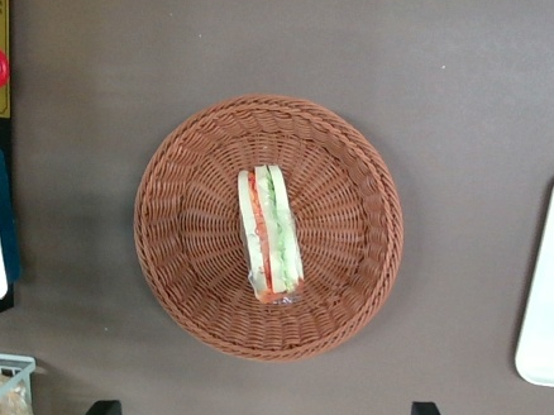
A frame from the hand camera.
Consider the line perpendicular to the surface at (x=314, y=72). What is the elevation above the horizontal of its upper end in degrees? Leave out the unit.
90

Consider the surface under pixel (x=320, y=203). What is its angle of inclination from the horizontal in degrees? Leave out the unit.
2

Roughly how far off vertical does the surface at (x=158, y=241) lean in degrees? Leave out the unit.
30

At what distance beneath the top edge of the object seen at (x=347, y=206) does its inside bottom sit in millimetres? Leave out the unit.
43

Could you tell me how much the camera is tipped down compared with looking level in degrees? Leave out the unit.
78

